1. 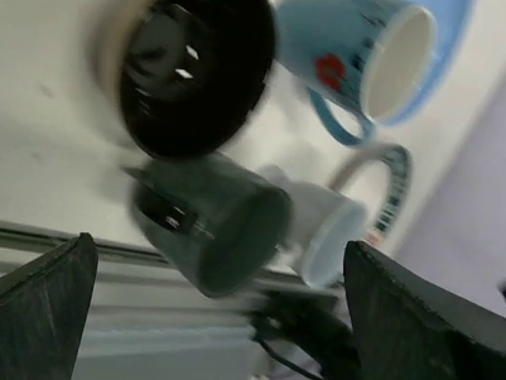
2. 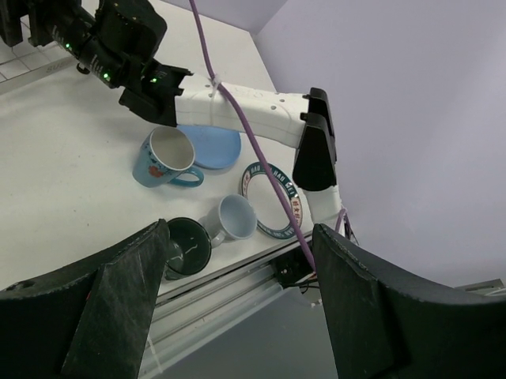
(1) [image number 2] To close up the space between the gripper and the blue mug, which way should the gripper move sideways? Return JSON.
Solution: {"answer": "left"}
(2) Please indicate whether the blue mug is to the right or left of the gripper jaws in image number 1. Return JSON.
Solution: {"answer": "right"}
